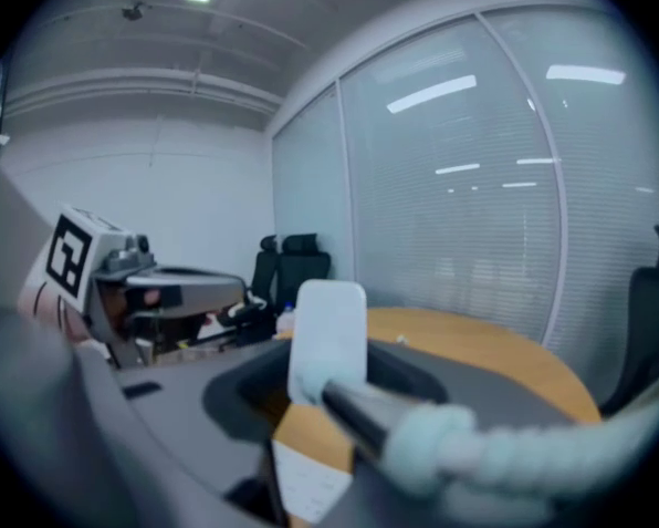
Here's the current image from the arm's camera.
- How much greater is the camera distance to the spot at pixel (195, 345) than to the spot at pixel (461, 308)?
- 81 centimeters
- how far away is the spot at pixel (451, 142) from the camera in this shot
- 55 centimeters
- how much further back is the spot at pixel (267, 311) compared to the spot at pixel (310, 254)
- 31 centimeters
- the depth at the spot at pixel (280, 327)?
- 112 centimeters
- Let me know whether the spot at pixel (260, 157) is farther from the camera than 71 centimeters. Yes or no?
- yes
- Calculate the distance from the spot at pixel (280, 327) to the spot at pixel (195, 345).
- 130 centimeters
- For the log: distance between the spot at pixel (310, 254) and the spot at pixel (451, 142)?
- 111 centimeters
